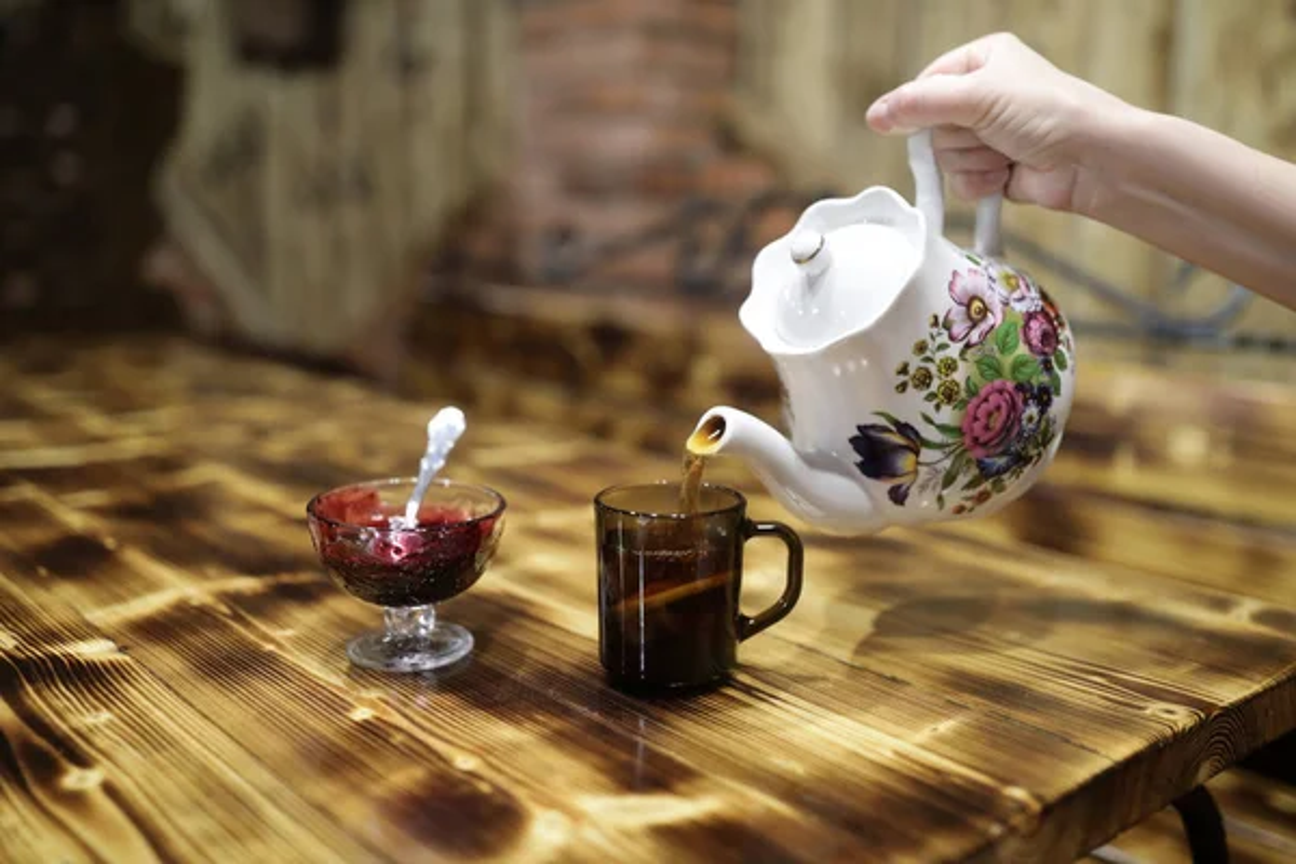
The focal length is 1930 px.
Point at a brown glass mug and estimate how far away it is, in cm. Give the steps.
Pixel: (679, 584)
Endpoints: (659, 690), (705, 484)
Size in pixels = sqrt((705 - 659)**2 + (690 - 484)**2) = 211 px
Physical size ~ 10.1 cm
Depth = focal length * physical size / size in pixels = 1930 * 10.1 / 211 = 92.4 cm
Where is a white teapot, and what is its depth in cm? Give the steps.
Pixel: (897, 366)
Endpoints: (880, 530), (923, 132)
Size in pixels = sqrt((923 - 880)**2 + (530 - 132)**2) = 400 px
Physical size ~ 20.0 cm
Depth = focal length * physical size / size in pixels = 1930 * 20.0 / 400 = 96.5 cm
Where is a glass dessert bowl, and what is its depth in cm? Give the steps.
Pixel: (407, 562)
Endpoints: (400, 478), (415, 670)
Size in pixels = sqrt((415 - 400)**2 + (670 - 478)**2) = 193 px
Physical size ~ 9.7 cm
Depth = focal length * physical size / size in pixels = 1930 * 9.7 / 193 = 97.0 cm
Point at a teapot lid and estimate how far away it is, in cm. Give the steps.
Pixel: (834, 271)
Endpoints: (752, 333), (914, 208)
Size in pixels = sqrt((914 - 752)**2 + (333 - 208)**2) = 205 px
Physical size ~ 10.3 cm
Depth = focal length * physical size / size in pixels = 1930 * 10.3 / 205 = 97.0 cm
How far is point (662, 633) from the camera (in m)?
0.927
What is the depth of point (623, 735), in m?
0.888
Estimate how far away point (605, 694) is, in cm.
93.5
